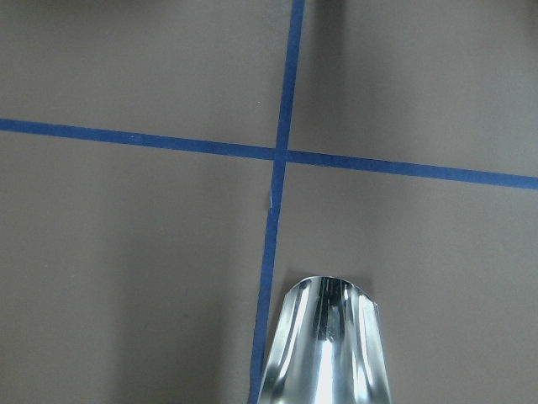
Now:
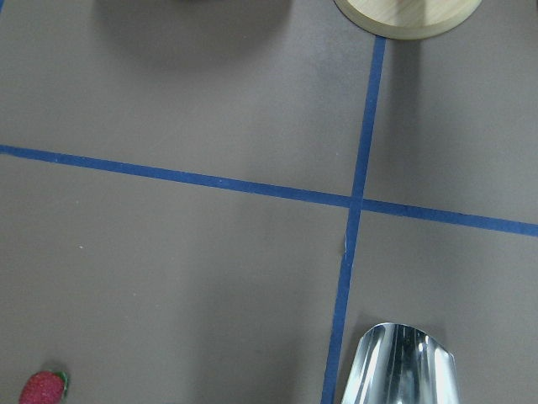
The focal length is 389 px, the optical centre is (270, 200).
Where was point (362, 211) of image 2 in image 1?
[287, 163]
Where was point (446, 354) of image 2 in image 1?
[371, 303]
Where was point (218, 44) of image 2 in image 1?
out of view
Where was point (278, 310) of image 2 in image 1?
[203, 271]
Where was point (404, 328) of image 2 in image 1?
[330, 280]
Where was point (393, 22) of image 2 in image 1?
out of view
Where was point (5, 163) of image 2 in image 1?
out of view
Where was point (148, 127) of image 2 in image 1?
[45, 78]
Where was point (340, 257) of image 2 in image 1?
[266, 213]
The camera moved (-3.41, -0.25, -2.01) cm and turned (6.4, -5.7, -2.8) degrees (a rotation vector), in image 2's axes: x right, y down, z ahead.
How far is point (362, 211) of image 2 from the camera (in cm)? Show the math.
Match in image 1: (287, 163)
Lens distortion: small
Corrected for the turn = (287, 163) rotated by (-6.4, 5.7, 2.8) degrees = (327, 208)
Shift in x = 327 - 362 = -35 px
Pixels from centre = 327 - 270 = 57 px
Depth = (focal length * move right - pixels from centre * move ahead) / shift = (389 * (-3.41) - 57 * (-2.01)) / (-35) = (-1326.49 - (-114.57)) / (-35) = -1211.92 / (-35) = 34.6 cm
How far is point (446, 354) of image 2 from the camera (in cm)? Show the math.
Match in image 1: (371, 303)
Lens distortion: small
Corrected for the turn = (371, 303) rotated by (-6.4, 5.7, 2.8) degrees = (412, 362)
Shift in x = 412 - 446 = -34 px
Pixels from centre = 412 - 270 = 142 px
Depth = (focal length * move right - pixels from centre * move ahead) / shift = (389 * (-3.41) - 142 * (-2.01)) / (-34) = (-1326.49 - (-285.42)) / (-34) = -1041.07 / (-34) = 30.6 cm
